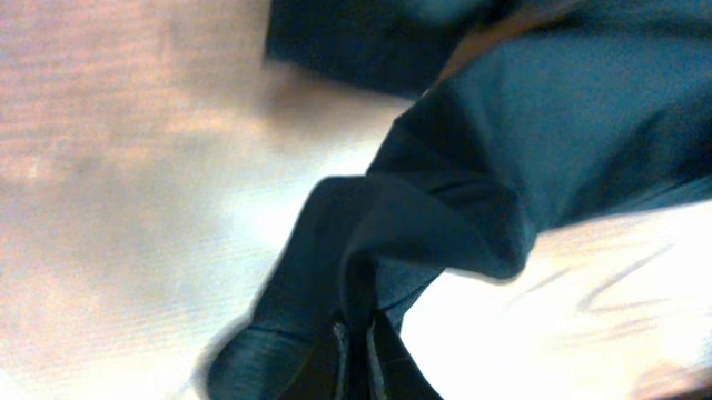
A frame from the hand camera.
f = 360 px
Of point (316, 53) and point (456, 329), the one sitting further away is point (456, 329).
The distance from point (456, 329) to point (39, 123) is 360 mm.
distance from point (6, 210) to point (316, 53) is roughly 245 mm
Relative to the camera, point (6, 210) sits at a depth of 253 mm.
